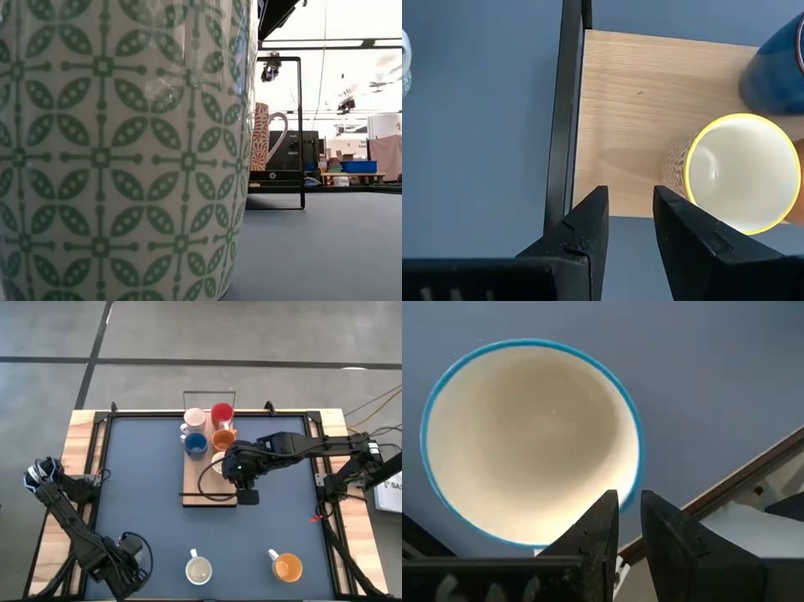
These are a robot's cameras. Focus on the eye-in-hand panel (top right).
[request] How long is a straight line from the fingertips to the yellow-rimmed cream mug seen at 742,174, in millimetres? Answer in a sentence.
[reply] The separation between the fingertips and the yellow-rimmed cream mug seen at 742,174 measures 176 millimetres.
